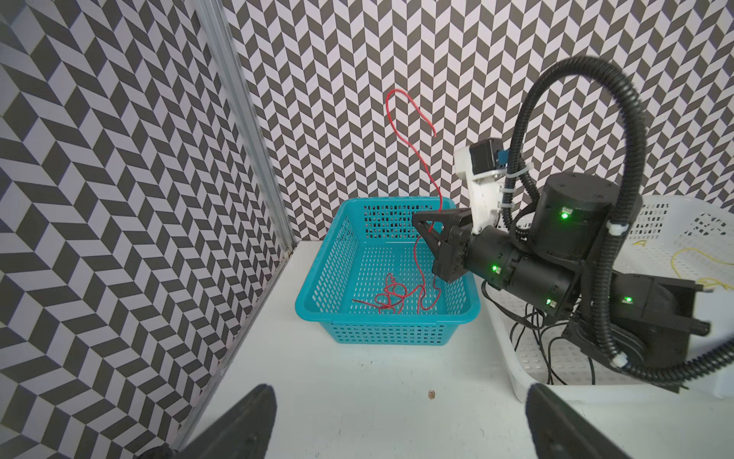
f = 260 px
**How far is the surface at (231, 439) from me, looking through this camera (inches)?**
2.8 in.

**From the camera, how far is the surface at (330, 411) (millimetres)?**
361 mm.

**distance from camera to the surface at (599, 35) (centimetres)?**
47.0 cm.

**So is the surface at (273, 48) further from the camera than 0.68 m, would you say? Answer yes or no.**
No.

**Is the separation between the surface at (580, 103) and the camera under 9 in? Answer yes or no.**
No.

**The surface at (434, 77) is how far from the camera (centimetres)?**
52.6 cm.

